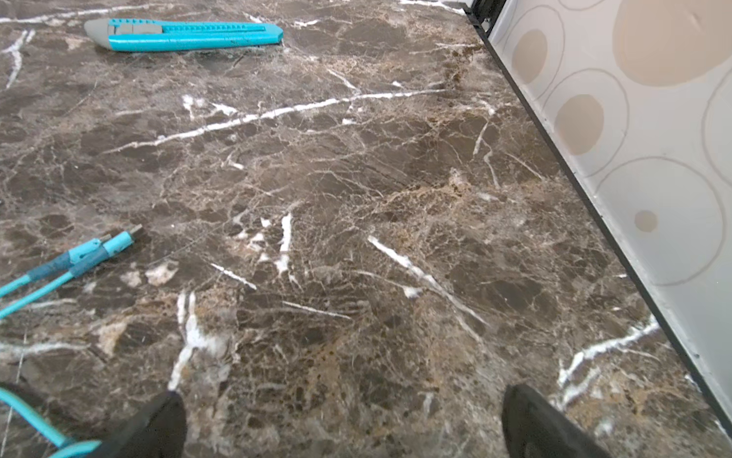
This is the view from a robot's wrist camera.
- far object the blue utility knife at (185, 35) vs pixel (13, 337): The blue utility knife at (185, 35).
- pixel (567, 46) depth estimate: 358mm.
- range to pixel (520, 110): 314mm.
- pixel (317, 214) observed depth: 217mm.
- farther from viewpoint pixel (34, 193) vs pixel (486, 87): Pixel (486, 87).
- the blue utility knife at (185, 35) / pixel (486, 87) distance: 277mm.
